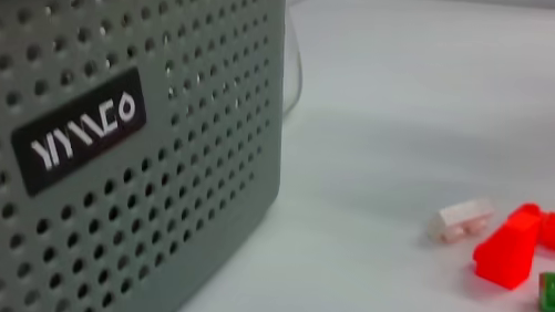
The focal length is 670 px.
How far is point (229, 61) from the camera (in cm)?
29.0
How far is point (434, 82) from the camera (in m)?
0.567
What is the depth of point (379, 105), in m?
0.526
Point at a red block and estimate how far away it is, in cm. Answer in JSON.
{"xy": [505, 257], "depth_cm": 30.7}
